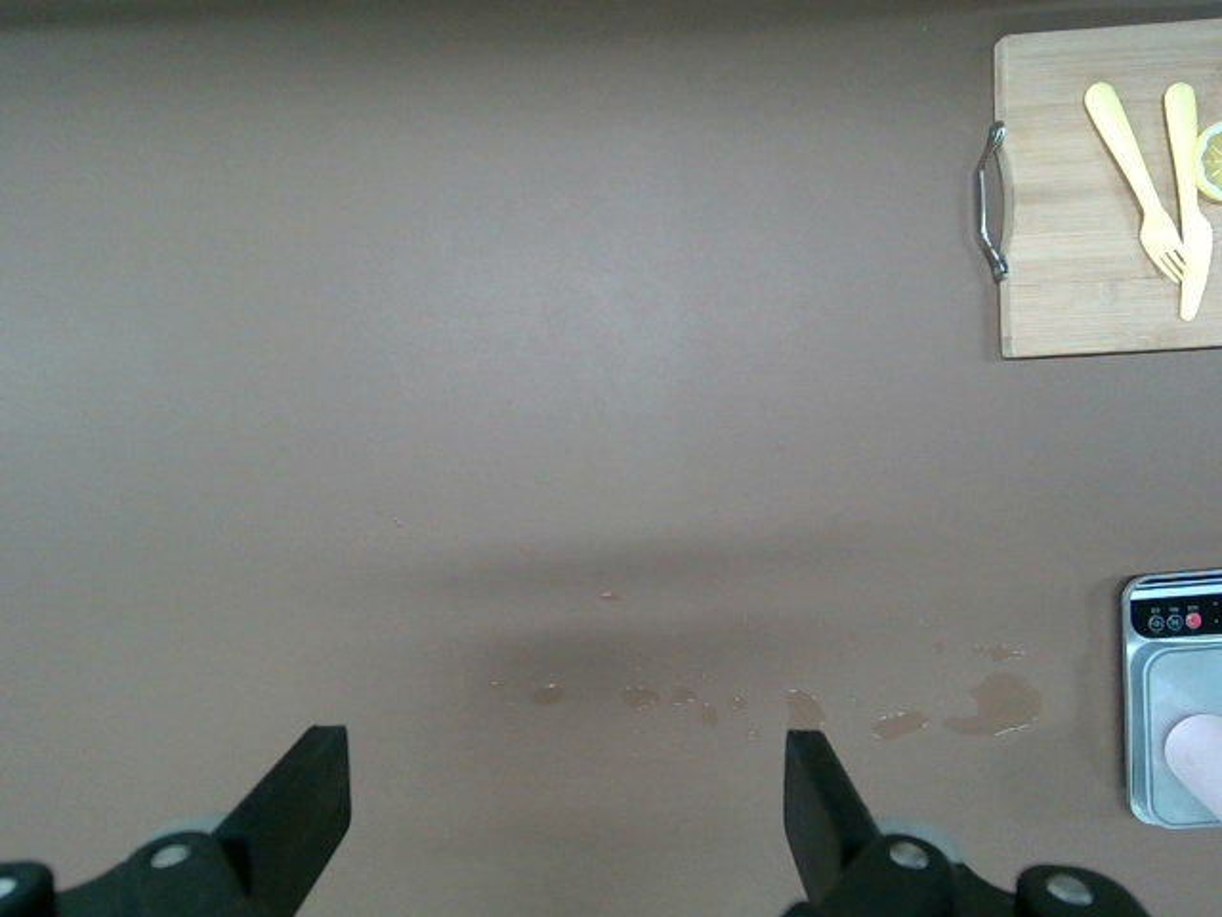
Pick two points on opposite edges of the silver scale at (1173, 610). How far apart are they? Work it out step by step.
Actual size ≈ 19.7 cm
Edges: (1171, 574), (1171, 828)
Size in the image = 828 − 574 = 254 px
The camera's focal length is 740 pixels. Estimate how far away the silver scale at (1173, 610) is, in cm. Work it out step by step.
Distance from the camera = focal length × actual size / size in the image = 740 × 19.7 / 254 = 57.4 cm
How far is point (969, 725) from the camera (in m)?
0.598
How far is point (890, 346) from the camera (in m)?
0.574
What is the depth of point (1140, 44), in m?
0.552
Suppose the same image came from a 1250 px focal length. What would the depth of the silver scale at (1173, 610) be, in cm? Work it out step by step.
Distance from the camera = focal length × actual size / size in the image = 1250 × 19.7 / 254 = 96.9 cm
